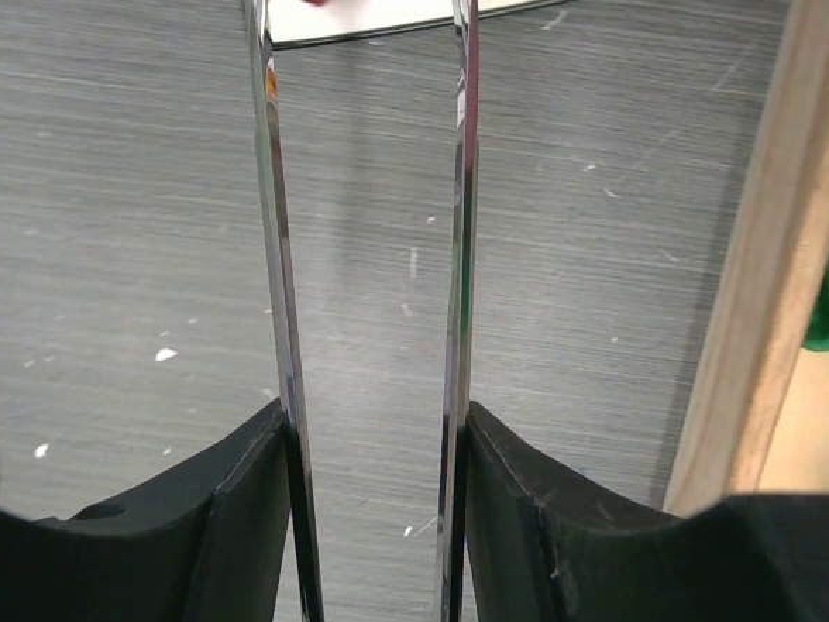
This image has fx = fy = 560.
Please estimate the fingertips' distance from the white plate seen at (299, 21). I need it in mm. About 197 millimetres
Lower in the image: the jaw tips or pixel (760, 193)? The jaw tips
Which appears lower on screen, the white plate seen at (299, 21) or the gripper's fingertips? The gripper's fingertips
